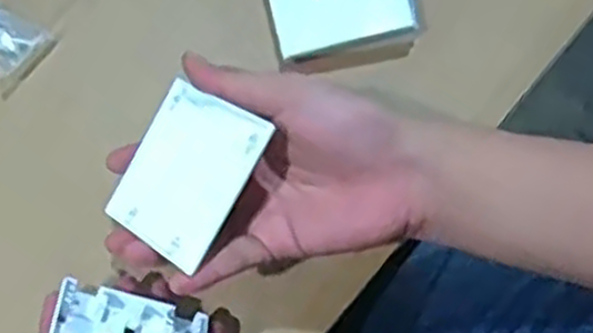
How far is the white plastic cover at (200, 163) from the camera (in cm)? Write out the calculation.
Edge pixels: (231, 103), (151, 249)
Physical span ≈ 8.9 cm
Apparent span = sqrt((231 - 151)^2 + (249 - 103)^2) = 166 px
Focal length ≈ 820 px
Distance = focal length * physical span / apparent span = 820 * 8.9 / 166 = 44.0 cm
